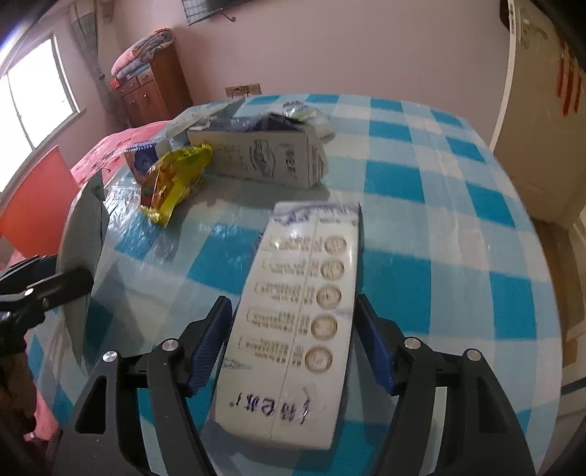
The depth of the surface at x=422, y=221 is 16.1 centimetres.
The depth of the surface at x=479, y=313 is 11.0 centimetres.
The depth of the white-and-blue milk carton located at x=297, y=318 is 9.6 centimetres.
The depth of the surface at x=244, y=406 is 7.1 centimetres.
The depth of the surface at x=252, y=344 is 9.1 centimetres.
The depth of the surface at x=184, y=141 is 20.6 centimetres.
